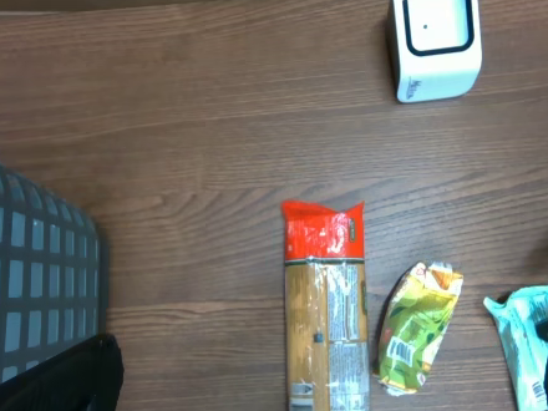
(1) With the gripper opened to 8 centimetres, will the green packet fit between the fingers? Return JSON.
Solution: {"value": true}
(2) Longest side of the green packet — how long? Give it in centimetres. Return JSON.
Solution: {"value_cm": 13.4}
